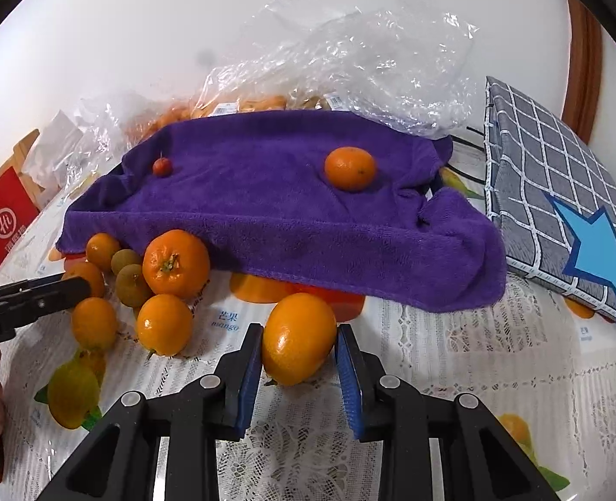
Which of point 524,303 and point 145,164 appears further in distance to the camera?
point 145,164

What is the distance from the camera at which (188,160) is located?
0.29 meters

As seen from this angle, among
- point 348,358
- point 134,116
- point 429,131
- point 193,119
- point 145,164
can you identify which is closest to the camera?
point 348,358

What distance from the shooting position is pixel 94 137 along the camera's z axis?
0.31 meters

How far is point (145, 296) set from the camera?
141mm

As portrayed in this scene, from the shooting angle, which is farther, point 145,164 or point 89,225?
point 145,164

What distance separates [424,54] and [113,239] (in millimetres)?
357

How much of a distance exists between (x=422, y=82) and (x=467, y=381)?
0.30m

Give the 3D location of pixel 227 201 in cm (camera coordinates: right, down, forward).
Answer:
(-6.7, -4.2, 21.5)

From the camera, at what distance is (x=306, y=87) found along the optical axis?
13.10 inches

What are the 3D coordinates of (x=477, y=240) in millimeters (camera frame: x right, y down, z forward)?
(89, -6, 120)

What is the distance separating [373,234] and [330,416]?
0.09 m

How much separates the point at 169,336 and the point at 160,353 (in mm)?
12

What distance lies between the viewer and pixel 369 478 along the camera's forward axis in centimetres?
8.0

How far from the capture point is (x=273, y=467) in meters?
0.09

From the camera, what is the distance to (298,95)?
1.109 feet

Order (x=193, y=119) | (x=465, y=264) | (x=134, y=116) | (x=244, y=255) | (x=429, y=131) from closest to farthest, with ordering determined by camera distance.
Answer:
1. (x=465, y=264)
2. (x=244, y=255)
3. (x=429, y=131)
4. (x=193, y=119)
5. (x=134, y=116)

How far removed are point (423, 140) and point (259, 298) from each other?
199mm

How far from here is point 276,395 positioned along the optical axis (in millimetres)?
111

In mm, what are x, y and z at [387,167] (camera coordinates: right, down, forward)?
(74, -77, 234)

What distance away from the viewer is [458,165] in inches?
9.96

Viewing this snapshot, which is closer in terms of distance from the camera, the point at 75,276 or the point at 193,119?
the point at 75,276

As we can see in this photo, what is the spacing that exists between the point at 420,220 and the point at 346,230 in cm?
7.1
